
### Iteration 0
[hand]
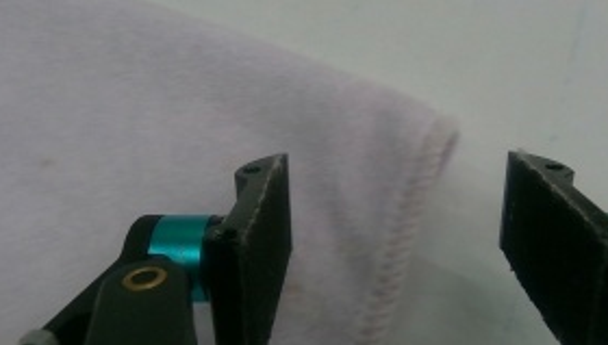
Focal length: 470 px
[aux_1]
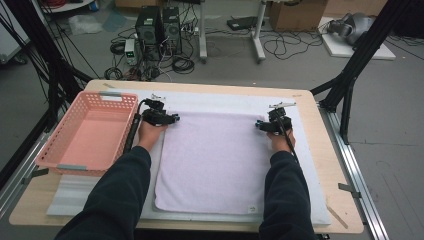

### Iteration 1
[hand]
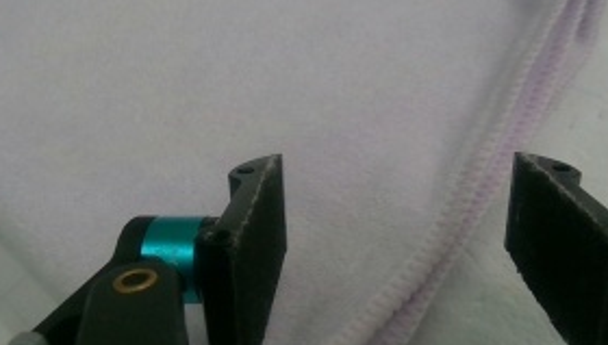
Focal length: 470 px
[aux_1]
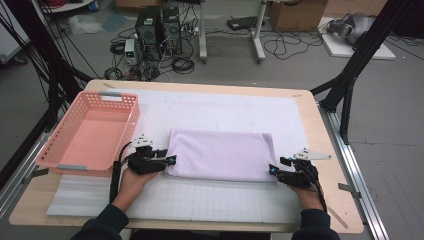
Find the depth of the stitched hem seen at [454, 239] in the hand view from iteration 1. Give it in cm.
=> 11.7
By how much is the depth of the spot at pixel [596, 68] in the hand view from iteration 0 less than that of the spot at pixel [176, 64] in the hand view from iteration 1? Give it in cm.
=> 5.4
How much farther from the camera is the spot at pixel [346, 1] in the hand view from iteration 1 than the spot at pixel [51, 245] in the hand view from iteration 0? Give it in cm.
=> 7.1
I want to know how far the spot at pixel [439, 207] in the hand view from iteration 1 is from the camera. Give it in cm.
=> 12.1
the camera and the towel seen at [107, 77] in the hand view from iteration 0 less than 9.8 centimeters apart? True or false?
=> false
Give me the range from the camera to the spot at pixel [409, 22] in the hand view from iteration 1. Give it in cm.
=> 17.8
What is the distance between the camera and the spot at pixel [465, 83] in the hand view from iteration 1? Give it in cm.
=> 15.5
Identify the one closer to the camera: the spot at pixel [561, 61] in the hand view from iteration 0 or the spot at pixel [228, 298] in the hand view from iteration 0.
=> spot at pixel [228, 298] in the hand view from iteration 0
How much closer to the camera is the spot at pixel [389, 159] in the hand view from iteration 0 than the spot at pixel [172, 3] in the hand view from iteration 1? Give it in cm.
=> 8.8
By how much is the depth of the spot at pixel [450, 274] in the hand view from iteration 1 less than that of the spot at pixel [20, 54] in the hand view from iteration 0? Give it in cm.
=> 3.5
